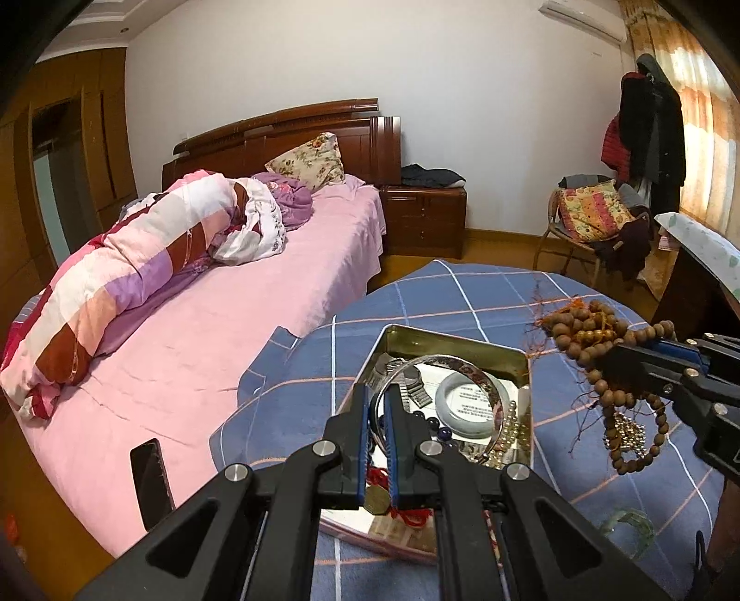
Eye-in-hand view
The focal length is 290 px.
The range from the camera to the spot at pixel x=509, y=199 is 1.85m.
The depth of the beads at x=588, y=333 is 0.11m.
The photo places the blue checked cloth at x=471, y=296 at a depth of 0.39m.
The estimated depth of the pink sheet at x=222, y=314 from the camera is 0.64m.
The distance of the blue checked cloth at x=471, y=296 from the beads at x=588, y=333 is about 0.28m.
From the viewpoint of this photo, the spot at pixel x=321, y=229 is 1.09m away.
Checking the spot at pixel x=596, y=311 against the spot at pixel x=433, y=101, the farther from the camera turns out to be the spot at pixel x=433, y=101.
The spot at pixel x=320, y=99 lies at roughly 1.55m from the camera.
